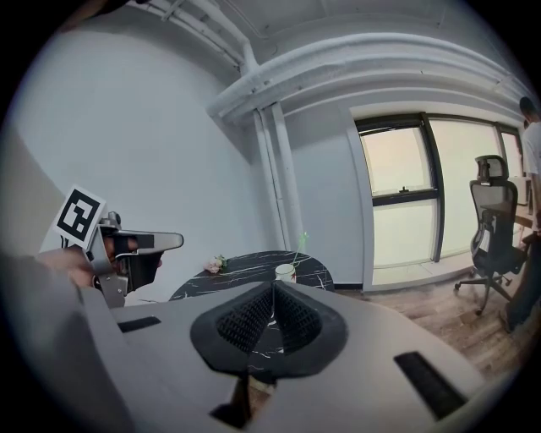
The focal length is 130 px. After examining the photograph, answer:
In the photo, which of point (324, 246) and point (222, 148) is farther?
point (324, 246)

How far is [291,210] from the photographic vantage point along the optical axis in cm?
110.2

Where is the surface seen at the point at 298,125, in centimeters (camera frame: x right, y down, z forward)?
(28.0, -93.5, 113.0)

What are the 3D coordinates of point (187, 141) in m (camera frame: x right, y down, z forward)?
(-0.633, -0.568, 0.779)

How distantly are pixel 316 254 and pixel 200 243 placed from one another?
3.720ft

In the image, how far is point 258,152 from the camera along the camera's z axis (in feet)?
4.607

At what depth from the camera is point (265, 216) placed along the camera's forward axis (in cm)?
151.1

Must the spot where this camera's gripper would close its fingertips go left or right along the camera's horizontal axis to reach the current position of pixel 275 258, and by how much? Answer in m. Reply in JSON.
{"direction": "right", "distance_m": 0.038}

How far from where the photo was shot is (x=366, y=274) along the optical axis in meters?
1.103

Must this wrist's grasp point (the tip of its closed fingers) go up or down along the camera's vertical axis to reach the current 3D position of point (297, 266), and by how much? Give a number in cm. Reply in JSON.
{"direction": "down", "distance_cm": 22.1}

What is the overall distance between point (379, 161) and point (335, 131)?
0.637 m

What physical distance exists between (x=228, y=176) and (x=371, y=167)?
152.5 cm

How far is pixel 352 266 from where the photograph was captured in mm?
1172

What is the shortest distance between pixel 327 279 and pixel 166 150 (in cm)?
118.7

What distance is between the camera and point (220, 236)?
1003 millimetres

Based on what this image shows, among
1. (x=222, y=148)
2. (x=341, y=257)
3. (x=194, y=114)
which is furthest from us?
(x=341, y=257)

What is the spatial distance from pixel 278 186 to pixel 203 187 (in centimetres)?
63.1

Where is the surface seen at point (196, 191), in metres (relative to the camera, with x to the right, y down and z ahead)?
(-0.546, -0.187, 0.848)

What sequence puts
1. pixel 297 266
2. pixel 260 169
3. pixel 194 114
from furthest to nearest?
1. pixel 260 169
2. pixel 194 114
3. pixel 297 266

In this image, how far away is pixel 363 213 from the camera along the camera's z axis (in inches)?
40.63

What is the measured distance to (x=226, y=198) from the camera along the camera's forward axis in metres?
1.100

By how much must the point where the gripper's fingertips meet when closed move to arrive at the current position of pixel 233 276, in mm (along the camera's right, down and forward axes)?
(-212, 296, 584)

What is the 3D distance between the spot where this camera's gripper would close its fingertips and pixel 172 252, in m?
0.830

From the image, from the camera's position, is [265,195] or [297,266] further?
[265,195]

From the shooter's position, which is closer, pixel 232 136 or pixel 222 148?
pixel 222 148

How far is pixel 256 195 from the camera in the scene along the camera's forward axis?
1.510m

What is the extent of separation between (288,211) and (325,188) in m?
0.429
